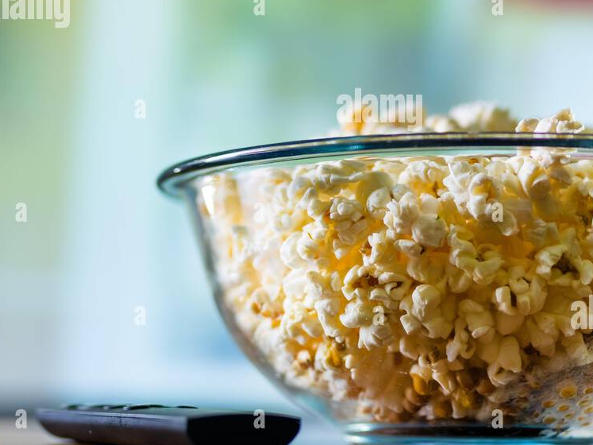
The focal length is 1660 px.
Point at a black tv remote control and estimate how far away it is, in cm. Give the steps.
Position in the image: (174, 428)
Opposite edges: (36, 415), (296, 435)
Apparent size = sqrt((296 - 36)**2 + (435 - 415)**2) = 261 px
Actual size ~ 9.6 cm
Distance from the camera = focal length * actual size / apparent size = 1660 * 9.6 / 261 = 61.1 cm
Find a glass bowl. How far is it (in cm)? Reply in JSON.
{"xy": [488, 277], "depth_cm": 62.0}
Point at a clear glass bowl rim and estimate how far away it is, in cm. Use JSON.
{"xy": [467, 143], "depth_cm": 62.1}
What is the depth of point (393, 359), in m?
0.64
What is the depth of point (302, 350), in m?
0.67
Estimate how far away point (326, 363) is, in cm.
65.4
